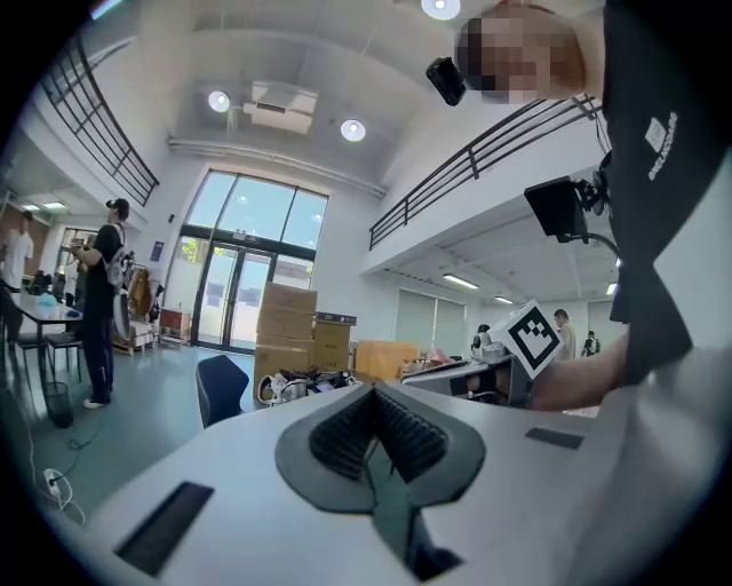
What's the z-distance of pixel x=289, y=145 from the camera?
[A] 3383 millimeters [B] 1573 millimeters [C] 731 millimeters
A
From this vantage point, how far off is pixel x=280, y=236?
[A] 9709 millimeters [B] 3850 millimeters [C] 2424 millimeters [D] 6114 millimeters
B
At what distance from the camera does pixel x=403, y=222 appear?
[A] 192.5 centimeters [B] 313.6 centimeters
B
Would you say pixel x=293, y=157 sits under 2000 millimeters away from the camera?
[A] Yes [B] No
B
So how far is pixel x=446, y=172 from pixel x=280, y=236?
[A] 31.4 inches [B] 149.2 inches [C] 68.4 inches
B
